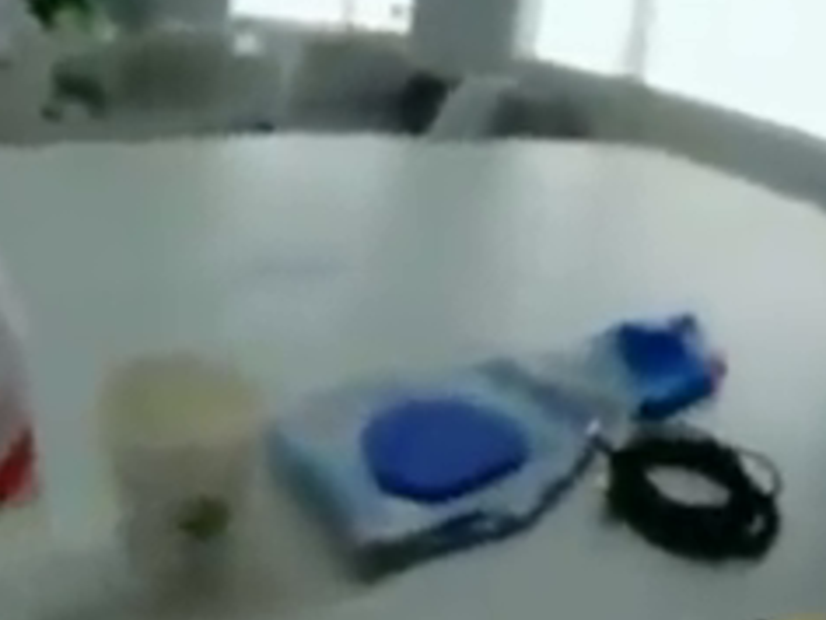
For the blue disc @ (x=428, y=446) to have a larger x coordinate than the paper cup @ (x=187, y=418), which way must the x-axis increase across the image: left or right? right
Which border of the image, right or left, is farther from the paper cup @ (x=187, y=418)? right
